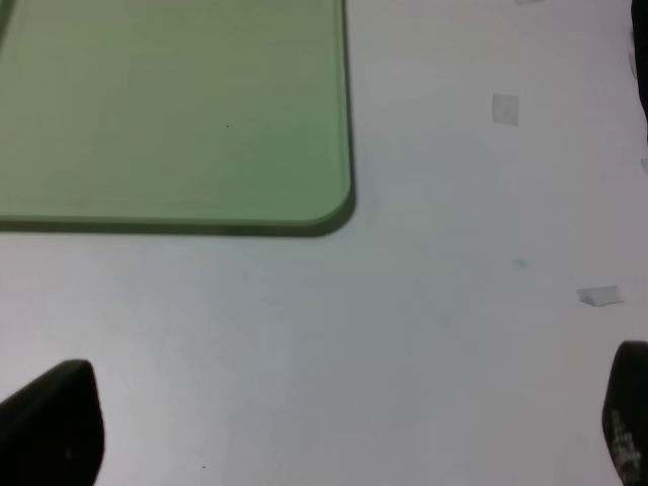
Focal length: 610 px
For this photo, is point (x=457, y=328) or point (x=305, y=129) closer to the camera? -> point (x=457, y=328)
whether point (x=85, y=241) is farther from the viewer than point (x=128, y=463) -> yes
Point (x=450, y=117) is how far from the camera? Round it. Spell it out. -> forty-seven centimetres
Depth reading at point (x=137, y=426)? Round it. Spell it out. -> thirty-four centimetres
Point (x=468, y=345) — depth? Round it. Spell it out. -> thirty-eight centimetres
